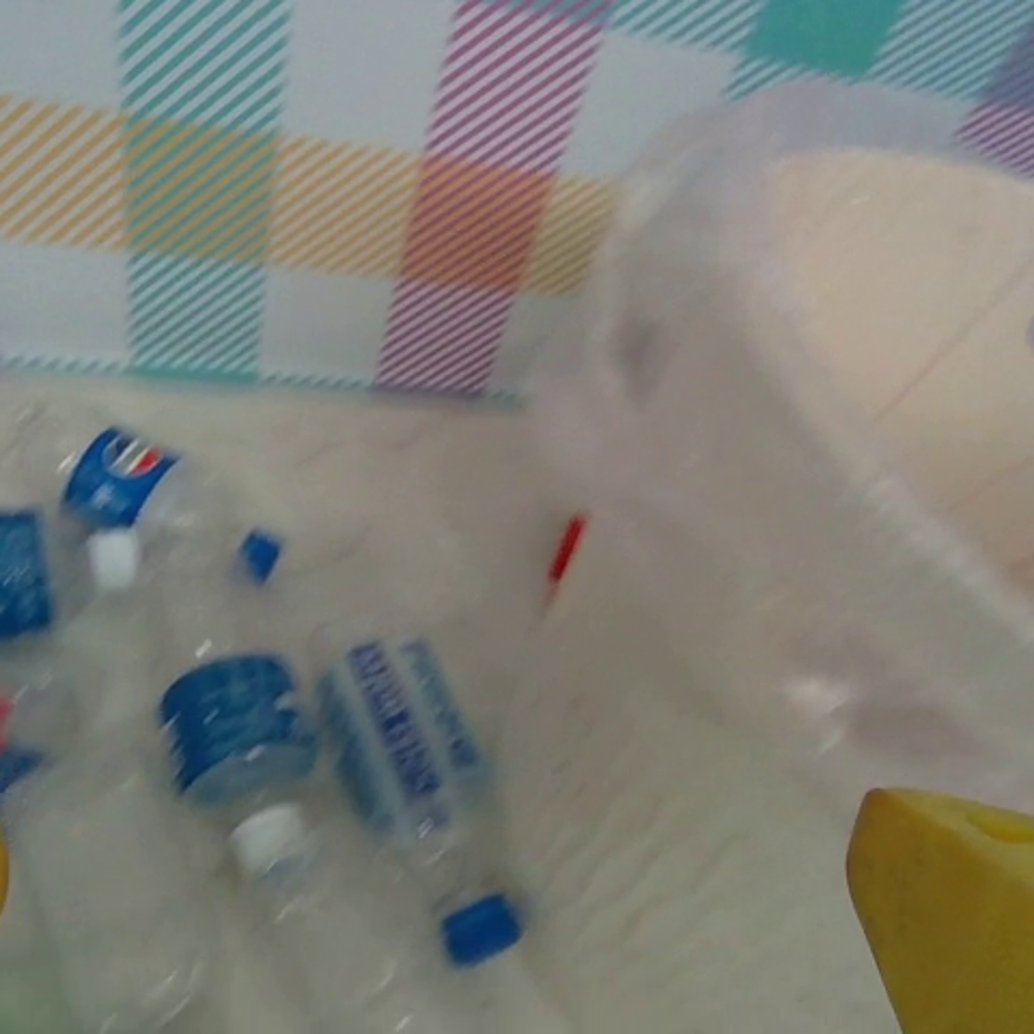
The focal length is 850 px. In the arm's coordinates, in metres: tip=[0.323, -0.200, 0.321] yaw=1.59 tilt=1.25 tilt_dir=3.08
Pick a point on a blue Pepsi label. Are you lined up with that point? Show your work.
Blue Pepsi label: pixel (121, 468)
Where the gripper would land, going straight down: below the picture
Gap right in the picture ≈ -0.102 m
Gap up in the picture ≈ 0.290 m
Picture right, in the arm's axes = (cos(yaw), sin(yaw)) = (cos(1.59), sin(1.59)) = (-0.019, 1.000)
Picture up, in the arm's axes = (-sin(yaw), cos(yaw)) = (-1.000, -0.019)
Move = gap right · picture right + gap up · picture up = -0.102 · (-0.019, 1.000) + 0.290 · (-1.000, -0.019) = (-0.288, -0.108) m
Target = tip + move = (0.323, -0.200) + (-0.288, -0.108) = (0.035, -0.308) m
Length of the move = √((-0.288)² + (-0.108)²) = 0.308 m
Lined up (within 0.02 m)? 0.308 ≥ 0.02, so no
